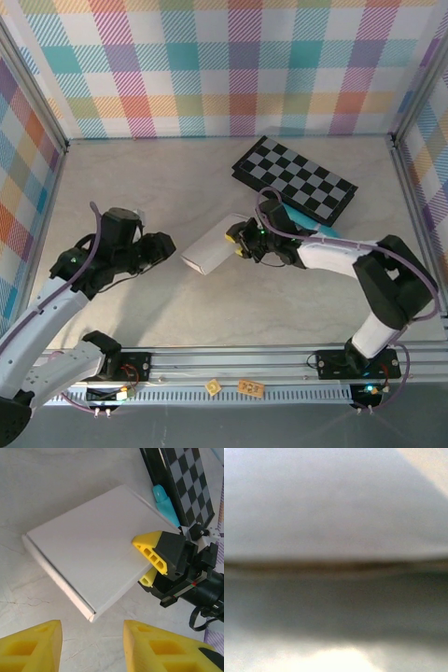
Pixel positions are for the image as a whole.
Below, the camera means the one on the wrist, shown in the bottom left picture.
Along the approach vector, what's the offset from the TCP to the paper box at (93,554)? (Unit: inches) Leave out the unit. 5.6
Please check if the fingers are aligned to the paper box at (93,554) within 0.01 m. nope
